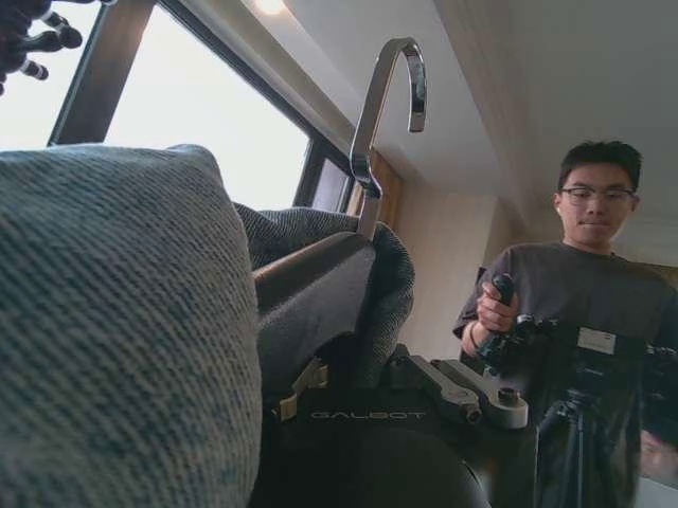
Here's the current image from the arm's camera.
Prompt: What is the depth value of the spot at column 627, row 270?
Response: 107.5 centimetres.

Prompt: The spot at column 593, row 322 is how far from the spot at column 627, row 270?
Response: 18.4 centimetres.

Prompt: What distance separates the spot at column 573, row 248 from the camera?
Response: 115.1 centimetres.

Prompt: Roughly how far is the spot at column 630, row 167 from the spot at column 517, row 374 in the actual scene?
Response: 59.4 centimetres.

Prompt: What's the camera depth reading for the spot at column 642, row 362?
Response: 93.8 centimetres.

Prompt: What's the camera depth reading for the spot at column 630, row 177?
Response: 103.8 centimetres.

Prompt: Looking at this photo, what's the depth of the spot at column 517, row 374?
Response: 106.6 centimetres.

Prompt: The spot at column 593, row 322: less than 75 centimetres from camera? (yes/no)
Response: No.

